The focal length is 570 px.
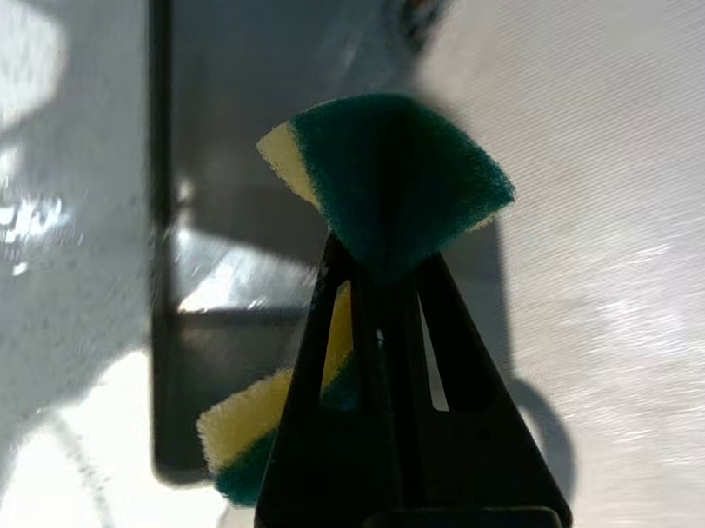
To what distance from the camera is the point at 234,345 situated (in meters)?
0.278

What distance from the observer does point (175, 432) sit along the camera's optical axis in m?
0.275

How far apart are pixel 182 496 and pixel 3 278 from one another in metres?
0.137

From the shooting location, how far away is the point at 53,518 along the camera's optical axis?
26.2 cm

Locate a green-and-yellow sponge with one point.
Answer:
[380, 174]

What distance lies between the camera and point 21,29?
219mm

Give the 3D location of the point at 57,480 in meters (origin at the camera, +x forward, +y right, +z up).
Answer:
(0.259, -0.140, -0.103)

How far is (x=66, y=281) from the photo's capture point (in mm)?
243

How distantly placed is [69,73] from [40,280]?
0.295 ft

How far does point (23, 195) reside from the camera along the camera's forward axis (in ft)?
0.760

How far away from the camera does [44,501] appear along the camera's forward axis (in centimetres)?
25.9

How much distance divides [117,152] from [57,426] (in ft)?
0.426

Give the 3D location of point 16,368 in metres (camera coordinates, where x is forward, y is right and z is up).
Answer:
(0.244, -0.150, -0.047)

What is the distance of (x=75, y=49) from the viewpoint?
22.8 centimetres

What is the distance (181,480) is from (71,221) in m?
0.139
